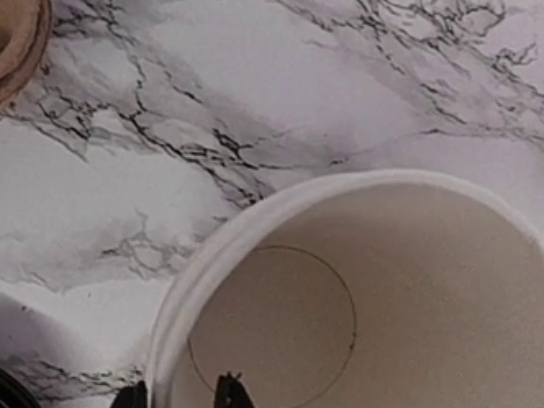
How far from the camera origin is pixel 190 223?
23.6 centimetres

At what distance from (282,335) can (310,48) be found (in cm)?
14.0

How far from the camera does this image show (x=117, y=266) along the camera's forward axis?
0.749 feet

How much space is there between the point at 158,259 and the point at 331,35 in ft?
0.424

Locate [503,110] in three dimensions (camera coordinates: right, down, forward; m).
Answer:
(0.121, -0.044, 0.274)

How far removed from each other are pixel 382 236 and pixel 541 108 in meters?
0.195

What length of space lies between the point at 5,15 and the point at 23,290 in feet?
0.372

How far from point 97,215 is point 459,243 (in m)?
0.157

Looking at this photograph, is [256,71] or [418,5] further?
[418,5]

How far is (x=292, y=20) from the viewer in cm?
25.3

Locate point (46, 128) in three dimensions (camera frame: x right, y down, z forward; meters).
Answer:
(-0.096, -0.031, 0.226)

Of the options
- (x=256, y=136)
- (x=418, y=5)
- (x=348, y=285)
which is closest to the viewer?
(x=348, y=285)

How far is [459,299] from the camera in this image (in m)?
0.129

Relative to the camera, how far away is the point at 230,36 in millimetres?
246

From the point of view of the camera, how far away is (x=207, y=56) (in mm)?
243

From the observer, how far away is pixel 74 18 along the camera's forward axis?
0.232m

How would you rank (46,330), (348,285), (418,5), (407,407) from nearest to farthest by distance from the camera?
(407,407) < (348,285) < (46,330) < (418,5)

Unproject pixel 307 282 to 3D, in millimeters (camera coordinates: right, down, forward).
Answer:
(11, 24, 169)

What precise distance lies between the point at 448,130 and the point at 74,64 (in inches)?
6.98

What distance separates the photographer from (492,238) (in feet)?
0.370

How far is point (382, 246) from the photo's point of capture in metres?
0.140

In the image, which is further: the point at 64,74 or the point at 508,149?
the point at 508,149

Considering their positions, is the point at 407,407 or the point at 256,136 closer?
the point at 407,407
